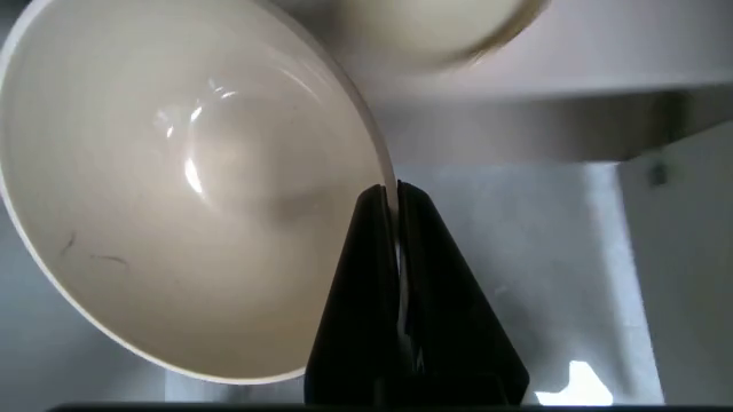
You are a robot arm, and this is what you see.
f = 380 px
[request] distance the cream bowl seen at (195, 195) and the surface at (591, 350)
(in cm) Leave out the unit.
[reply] 66.8
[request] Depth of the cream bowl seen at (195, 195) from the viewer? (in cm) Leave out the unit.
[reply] 18.0
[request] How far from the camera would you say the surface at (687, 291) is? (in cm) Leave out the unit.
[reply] 37.8
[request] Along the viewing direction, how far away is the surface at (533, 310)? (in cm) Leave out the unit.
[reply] 63.0
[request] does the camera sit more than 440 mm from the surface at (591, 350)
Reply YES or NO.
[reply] YES
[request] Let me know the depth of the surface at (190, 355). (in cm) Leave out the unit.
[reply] 16.0
